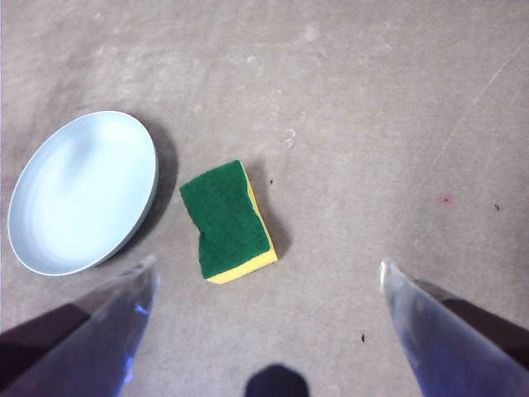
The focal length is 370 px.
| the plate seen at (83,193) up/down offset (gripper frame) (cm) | 8.4 down |
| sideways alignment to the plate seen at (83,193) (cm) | 22.0 left |
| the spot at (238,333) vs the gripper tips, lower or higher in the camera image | lower |
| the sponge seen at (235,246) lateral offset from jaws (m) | 0.030 left |
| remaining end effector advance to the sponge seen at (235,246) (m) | 0.171 |
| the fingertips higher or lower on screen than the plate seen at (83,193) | lower |
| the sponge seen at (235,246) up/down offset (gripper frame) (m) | 0.084 down |
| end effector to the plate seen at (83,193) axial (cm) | 29.9 |
